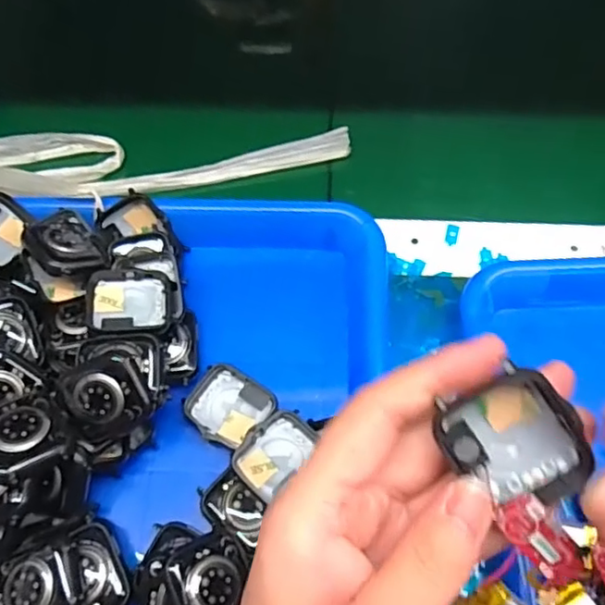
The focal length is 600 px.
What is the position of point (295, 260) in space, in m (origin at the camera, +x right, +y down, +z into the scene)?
(-0.004, -0.026, 0.367)

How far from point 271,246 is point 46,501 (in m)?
0.184

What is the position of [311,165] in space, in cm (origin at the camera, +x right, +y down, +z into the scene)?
(0.6, -9.4, 40.9)

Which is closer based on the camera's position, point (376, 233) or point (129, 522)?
point (129, 522)

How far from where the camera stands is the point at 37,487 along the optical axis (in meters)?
0.275

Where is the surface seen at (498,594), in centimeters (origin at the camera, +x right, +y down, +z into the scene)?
(6.3, 9.4, 19.1)

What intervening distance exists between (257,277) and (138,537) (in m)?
0.159

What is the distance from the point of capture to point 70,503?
286 millimetres

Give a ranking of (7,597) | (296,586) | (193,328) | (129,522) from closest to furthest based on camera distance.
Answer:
(296,586) < (7,597) < (129,522) < (193,328)

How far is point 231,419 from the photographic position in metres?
0.321

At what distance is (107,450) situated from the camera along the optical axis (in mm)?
298

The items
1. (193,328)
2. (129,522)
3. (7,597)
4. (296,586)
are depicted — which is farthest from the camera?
(193,328)

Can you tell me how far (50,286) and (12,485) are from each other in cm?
11.1

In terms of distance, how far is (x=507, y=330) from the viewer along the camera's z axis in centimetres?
34.7

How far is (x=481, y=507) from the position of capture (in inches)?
7.00

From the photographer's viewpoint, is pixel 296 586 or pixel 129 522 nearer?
pixel 296 586

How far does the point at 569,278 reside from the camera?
0.338 m

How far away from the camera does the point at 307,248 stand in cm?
36.5

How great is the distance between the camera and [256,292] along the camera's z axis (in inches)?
14.43

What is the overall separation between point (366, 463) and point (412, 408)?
21mm

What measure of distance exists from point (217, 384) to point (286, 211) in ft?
0.370

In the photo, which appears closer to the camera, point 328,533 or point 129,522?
point 328,533

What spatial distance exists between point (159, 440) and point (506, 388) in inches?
7.83
